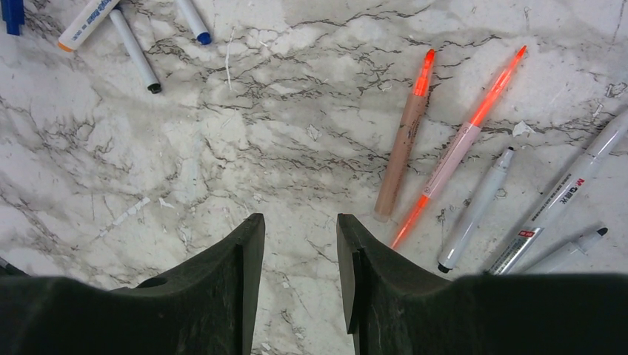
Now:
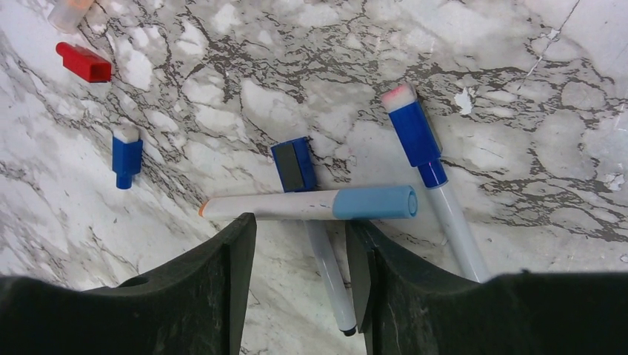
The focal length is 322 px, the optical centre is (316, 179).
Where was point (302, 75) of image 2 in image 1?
out of view
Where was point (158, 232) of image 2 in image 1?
[40, 71]
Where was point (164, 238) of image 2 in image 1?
[44, 74]
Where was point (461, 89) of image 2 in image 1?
out of view
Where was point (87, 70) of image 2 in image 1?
out of view
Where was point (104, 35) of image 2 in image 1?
out of view
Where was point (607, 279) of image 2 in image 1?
on the gripper
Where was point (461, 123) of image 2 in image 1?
out of view
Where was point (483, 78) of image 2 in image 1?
out of view
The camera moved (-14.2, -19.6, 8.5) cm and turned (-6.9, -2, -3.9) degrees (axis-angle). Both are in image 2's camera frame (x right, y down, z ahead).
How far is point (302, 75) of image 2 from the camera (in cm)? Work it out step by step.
In image 1: out of view, so can't triangulate
Depth ~ 14.2 cm
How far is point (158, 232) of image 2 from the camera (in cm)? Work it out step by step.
In image 1: (40, 71)
Lens distortion: small
Without the rotation = (40, 71) rotated by (6.9, 2, 3.9) degrees = (55, 11)
Shift in y = 11 - 232 = -221 px
Pixels from centre = 11 - 179 = -168 px
Depth = (focal length * move down - pixels from centre * move ahead) / shift = (322 * (-19.6) - (-168) * 8.5) / (-221) = (-6311.2 - (-1428)) / (-221) = -4883.2 / (-221) = 22.1 cm
